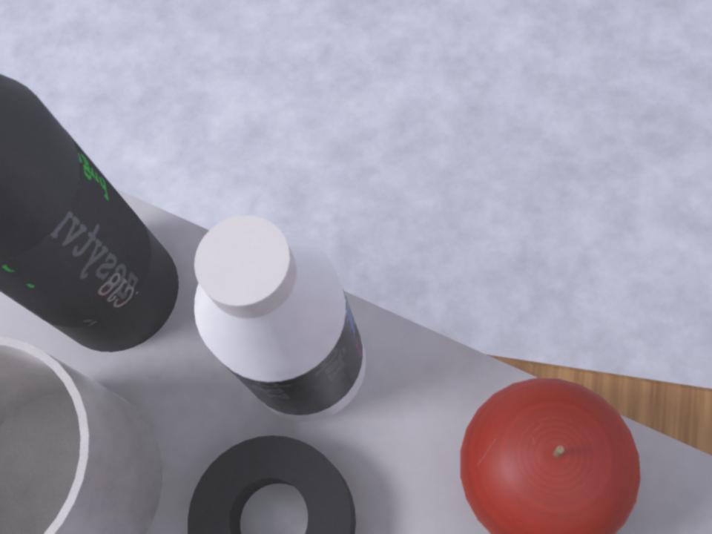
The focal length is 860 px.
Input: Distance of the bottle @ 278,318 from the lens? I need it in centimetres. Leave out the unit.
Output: 27.7
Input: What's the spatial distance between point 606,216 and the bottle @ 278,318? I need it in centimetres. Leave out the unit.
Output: 110.8
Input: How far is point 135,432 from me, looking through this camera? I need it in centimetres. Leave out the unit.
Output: 35.2
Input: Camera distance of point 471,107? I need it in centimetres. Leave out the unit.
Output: 139.5
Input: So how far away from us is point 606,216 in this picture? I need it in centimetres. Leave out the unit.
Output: 130.4
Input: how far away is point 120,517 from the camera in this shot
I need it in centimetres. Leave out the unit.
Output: 33.3
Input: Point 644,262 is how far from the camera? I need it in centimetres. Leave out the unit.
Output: 127.2
